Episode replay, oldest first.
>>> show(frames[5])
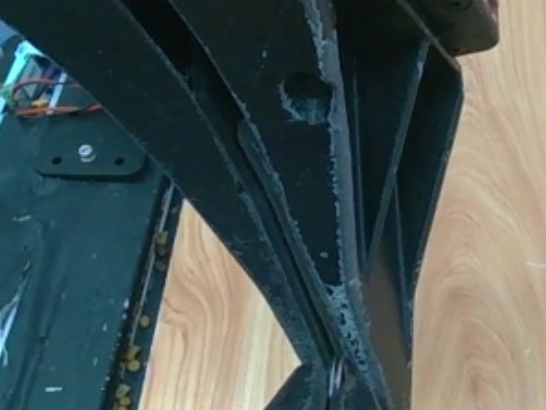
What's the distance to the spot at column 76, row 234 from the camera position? 48.2 centimetres
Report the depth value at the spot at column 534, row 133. 47.9 centimetres
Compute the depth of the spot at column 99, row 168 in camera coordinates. 50.5 centimetres
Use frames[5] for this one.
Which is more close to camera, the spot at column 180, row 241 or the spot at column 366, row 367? the spot at column 366, row 367
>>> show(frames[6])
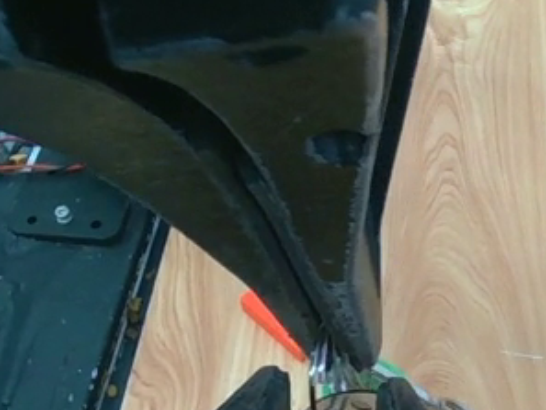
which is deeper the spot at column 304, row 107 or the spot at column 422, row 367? the spot at column 422, row 367
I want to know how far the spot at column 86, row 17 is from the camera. 8.2 centimetres
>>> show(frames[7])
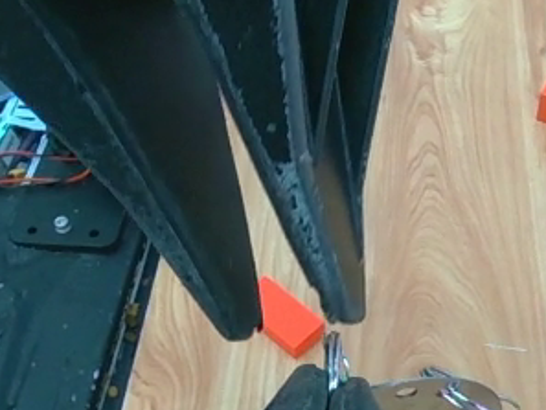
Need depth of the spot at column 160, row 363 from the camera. 45.4 centimetres
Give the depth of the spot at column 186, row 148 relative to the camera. 15.6 centimetres
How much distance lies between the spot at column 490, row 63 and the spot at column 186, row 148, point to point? 49.5 centimetres
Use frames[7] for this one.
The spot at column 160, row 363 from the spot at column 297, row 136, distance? 34.1 centimetres
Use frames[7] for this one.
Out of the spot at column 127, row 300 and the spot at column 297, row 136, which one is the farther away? the spot at column 127, row 300
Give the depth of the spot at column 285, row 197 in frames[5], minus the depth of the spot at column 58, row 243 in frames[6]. -35.9 centimetres
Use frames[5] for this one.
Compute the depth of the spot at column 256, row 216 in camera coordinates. 14.0 centimetres
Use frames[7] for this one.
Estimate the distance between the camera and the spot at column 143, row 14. 15.1 centimetres
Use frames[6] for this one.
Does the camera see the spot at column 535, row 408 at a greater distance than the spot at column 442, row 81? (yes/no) no
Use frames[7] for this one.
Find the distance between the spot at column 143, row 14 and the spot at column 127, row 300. 35.5 centimetres
